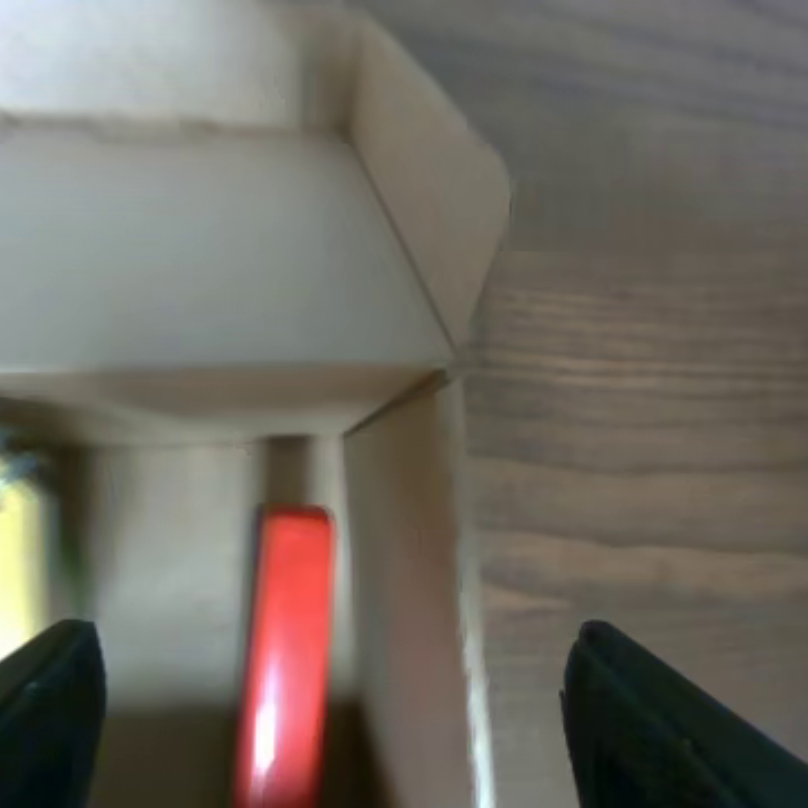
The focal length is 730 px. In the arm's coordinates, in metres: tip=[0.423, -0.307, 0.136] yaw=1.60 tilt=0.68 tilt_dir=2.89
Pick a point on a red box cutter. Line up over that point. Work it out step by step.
Red box cutter: at (286, 687)
Where the gripper would land: (228, 593)
Offset right in the image: about 0.012 m
Offset up in the image: about -0.021 m
Image right, in the arm's axes = (cos(yaw), sin(yaw)) = (cos(1.60), sin(1.60)) = (-0.029, 1.000)
Image up, in the arm's axes = (-sin(yaw), cos(yaw)) = (-1.000, -0.029)
Move = offset right * image right + offset up * image up = 0.012 * (-0.029, 1.000) + (-0.021) * (-1.000, -0.029) = (0.021, 0.013) m
Target = tip + move = (0.423, -0.307) + (0.021, 0.013) = (0.444, -0.294) m
Length of the move = sqrt(0.021^2 + 0.013^2) = 0.025 m
Lined up before the move (within 0.02 m)? 0.025 >= 0.02, so no
